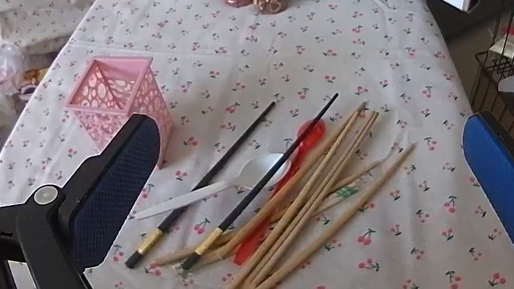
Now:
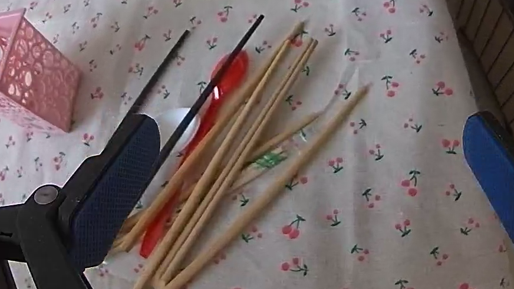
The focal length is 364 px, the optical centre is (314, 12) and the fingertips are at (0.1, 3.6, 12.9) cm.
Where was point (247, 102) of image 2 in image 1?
[327, 153]
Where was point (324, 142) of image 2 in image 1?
[386, 180]
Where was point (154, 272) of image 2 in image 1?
[245, 278]
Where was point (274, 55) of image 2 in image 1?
[346, 123]
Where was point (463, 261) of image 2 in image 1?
[493, 258]
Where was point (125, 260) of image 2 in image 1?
[215, 270]
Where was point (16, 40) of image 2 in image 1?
[142, 81]
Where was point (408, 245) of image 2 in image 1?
[452, 246]
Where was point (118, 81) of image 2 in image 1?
[211, 133]
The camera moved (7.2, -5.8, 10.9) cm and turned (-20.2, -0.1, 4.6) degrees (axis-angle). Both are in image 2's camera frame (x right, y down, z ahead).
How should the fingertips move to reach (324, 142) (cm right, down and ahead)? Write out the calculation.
Same point in image 1: (386, 180)
Lens distortion: too large to triangulate
Depth by eye ≈ 25.3 cm
Right of the camera ≈ 0.7 cm
Down from the camera ≈ 9.4 cm
Offset = (right, down, depth) - fingertips = (0.7, 9.4, 25.3) - (0.1, 3.6, 12.9) = (0.6, 5.8, 12.4) cm
Between the fingers? no
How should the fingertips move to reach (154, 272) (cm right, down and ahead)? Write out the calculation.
Same point in image 1: (245, 278)
Lens distortion: too large to triangulate
Depth by eye ≈ 19.2 cm
Right of the camera ≈ -11.4 cm
Down from the camera ≈ 18.6 cm
Offset = (right, down, depth) - fingertips = (-11.4, 18.6, 19.2) - (0.1, 3.6, 12.9) = (-11.5, 15.0, 6.3) cm
Between the fingers? no
